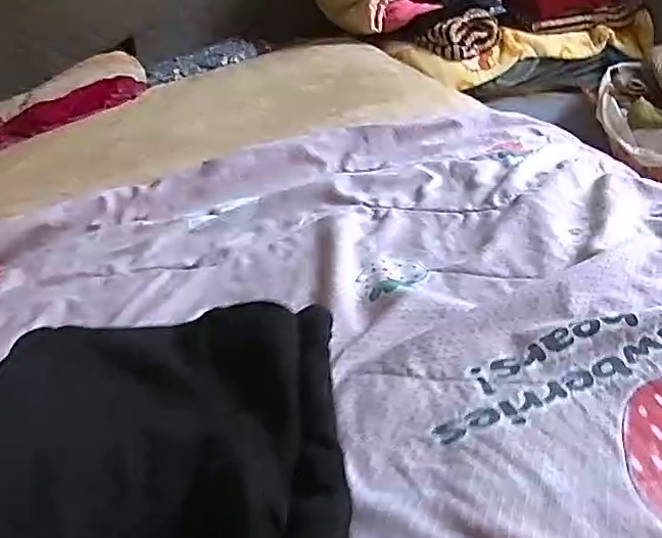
I'd like the distance from the camera to the point at (456, 172).
1) 1342 mm
2) 602 mm
3) 899 mm
4) 403 mm
2)
Is the point at (327, 144) nearer to the point the photo was taken from than the point at (325, 256)?
1) No
2) Yes
1)
Judging from the image, how far is the point at (514, 95) from the point at (456, 172)?
1) 126 mm
2) 1073 mm
3) 525 mm
4) 257 mm
2)
Which is nearest the camera out of the point at (73, 171) and the point at (480, 212)?
1) the point at (480, 212)
2) the point at (73, 171)
1)
Could you estimate how far the point at (514, 95) is from the camera?
1) 2997 mm
2) 5810 mm
3) 1546 mm
4) 11263 mm
3)
